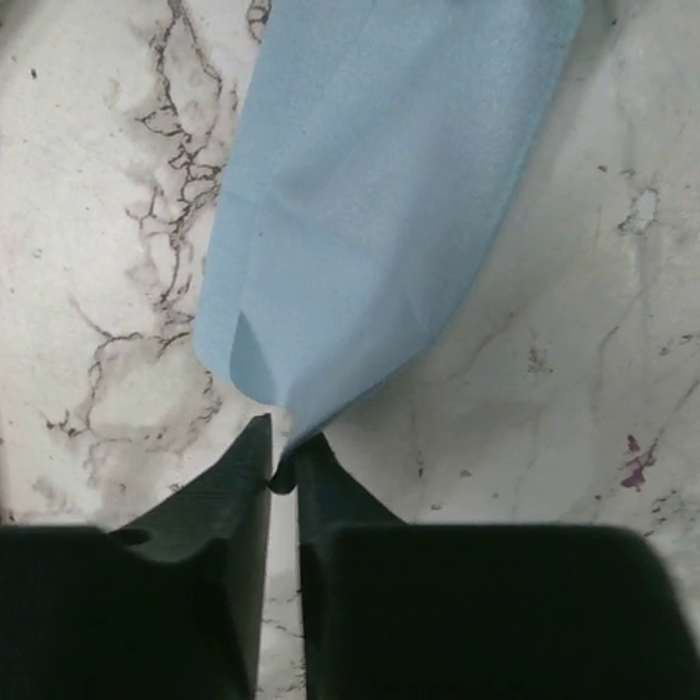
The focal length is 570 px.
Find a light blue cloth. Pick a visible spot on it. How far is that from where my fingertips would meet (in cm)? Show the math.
Where the fingertips would meet: at (285, 429), depth ≈ 14.9 cm
Light blue cloth: at (379, 190), depth ≈ 12.4 cm
Ahead = object depth - fingertip depth = 12.4 - 14.9 = -2.5 cm
Right of the fingertips ≈ 2.2 cm
Down from the fingertips ≈ -5.5 cm
Total distance = √(ahead² + right² + down²) = √((-2.5)² + 2.2² + (-5.5)²) = 6.4 cm
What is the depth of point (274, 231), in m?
0.138
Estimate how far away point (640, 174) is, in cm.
10.7
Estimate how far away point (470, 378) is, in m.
0.138
